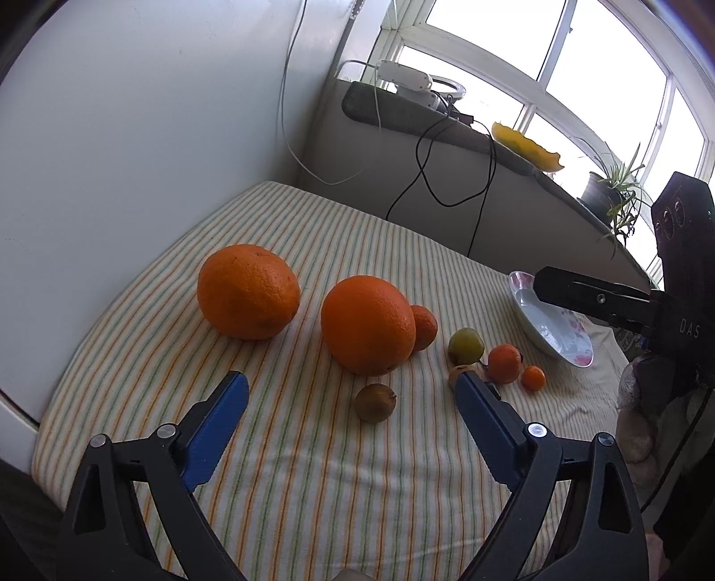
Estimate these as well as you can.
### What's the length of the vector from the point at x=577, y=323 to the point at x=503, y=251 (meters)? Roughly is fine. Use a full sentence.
A straight line from the point at x=577, y=323 to the point at x=503, y=251 would be 0.30 m long.

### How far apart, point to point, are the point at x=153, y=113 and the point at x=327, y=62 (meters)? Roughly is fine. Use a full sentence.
The actual distance between the point at x=153, y=113 and the point at x=327, y=62 is close to 0.41 m.

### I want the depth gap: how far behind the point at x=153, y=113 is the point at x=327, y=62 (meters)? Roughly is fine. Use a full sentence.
Along the depth axis, the point at x=327, y=62 lies beyond the point at x=153, y=113 by 0.25 m.

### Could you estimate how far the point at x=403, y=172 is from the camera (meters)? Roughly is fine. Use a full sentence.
The depth of the point at x=403, y=172 is 0.52 m.

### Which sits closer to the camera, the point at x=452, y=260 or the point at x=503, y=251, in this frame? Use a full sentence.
In this photo, of the point at x=452, y=260 and the point at x=503, y=251, the one closer to the camera is the point at x=452, y=260.

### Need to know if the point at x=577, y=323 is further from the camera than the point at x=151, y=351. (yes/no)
yes

